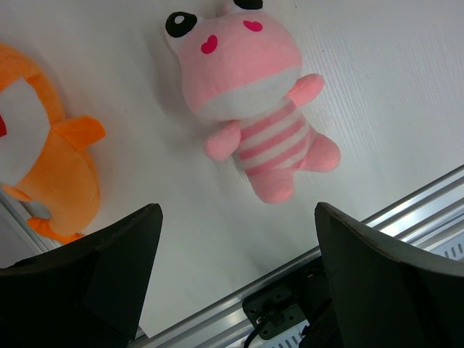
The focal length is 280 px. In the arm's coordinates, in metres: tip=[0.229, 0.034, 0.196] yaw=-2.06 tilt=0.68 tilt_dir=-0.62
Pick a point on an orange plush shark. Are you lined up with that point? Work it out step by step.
Orange plush shark: pixel (51, 167)
Where the gripper would land if lowered vertically: (222, 159)
Gap right in the image: about -0.151 m
Gap up in the image: about 0.007 m (measured parallel to the ground, though from here the point appears below the landing spot)
Image right, in the arm's axes = (cos(yaw), sin(yaw)) = (cos(-2.06), sin(-2.06)) = (-0.470, -0.883)
Image up, in the arm's axes = (-sin(yaw), cos(yaw)) = (0.883, -0.470)
Move = gap right * image right + gap up * image up = -0.151 * (-0.470, -0.883) + 0.007 * (0.883, -0.470) = (0.077, 0.130) m
Goal = tip + move = (0.229, 0.034) + (0.077, 0.130) = (0.306, 0.164) m
Distance to move = sqrt(0.077^2 + 0.130^2) = 0.151 m
Lined up (within 0.02 m)? 0.151 >= 0.02, so no
